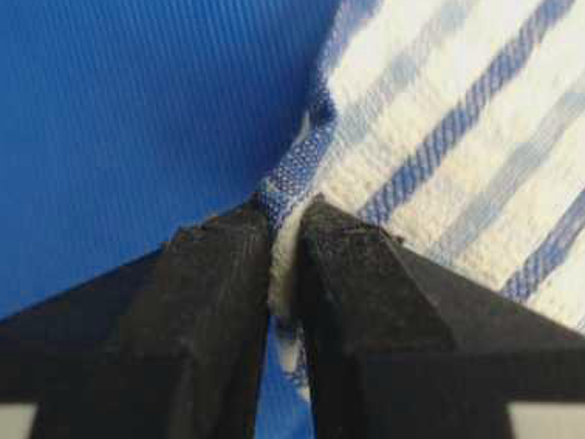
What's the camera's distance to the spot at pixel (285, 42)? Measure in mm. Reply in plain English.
About 168 mm from the camera.
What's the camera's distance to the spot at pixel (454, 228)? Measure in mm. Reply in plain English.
About 162 mm from the camera.
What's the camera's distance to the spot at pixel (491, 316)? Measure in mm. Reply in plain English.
About 95 mm from the camera.
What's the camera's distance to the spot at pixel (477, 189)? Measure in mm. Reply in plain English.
About 163 mm from the camera.
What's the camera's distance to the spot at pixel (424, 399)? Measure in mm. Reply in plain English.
About 73 mm from the camera.
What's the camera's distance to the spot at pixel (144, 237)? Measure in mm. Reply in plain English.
About 166 mm from the camera.
